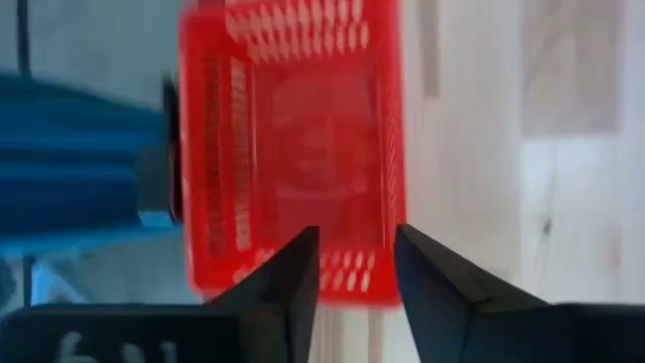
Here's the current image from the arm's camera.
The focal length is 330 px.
Would the gripper have to move left or right to meet the red basket at [292, 137]?
left
How far forward of the tool tip is the red basket at [292, 137], along the tool axis in millimeters? Just the number.
119
